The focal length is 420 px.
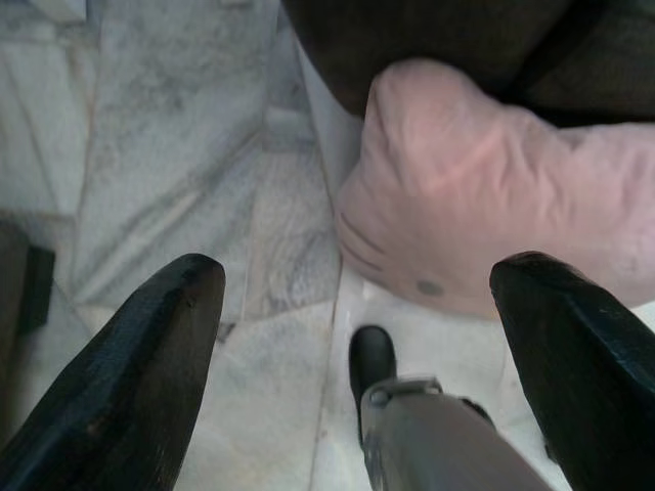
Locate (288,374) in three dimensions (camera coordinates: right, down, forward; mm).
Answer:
(-66, 205, 641)

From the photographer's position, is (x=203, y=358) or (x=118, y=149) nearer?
(x=203, y=358)

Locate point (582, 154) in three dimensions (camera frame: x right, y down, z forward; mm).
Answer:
(211, -72, 348)

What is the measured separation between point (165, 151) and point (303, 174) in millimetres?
231

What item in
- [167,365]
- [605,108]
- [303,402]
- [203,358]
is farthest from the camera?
[303,402]

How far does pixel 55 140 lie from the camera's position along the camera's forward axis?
0.697m

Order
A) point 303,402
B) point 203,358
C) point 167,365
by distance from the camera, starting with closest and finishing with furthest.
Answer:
point 167,365 → point 203,358 → point 303,402

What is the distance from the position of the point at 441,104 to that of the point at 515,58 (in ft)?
0.208

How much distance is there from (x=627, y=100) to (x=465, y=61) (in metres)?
0.123

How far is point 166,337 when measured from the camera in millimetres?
66

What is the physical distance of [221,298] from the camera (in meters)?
0.103

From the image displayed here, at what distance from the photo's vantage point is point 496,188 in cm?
35.5

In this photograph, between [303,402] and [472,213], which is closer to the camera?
[472,213]

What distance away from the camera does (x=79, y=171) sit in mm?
689

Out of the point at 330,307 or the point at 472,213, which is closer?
the point at 472,213

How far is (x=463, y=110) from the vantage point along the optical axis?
35.1 centimetres

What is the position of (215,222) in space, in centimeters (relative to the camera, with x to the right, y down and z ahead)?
(-18.4, -3.0, 66.4)

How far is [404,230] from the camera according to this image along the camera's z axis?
1.341 ft

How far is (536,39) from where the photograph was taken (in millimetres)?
280

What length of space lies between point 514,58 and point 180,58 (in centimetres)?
56.8

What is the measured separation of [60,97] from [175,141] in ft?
0.717

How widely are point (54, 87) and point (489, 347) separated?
82.2 centimetres

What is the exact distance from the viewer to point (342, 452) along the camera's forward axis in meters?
0.630
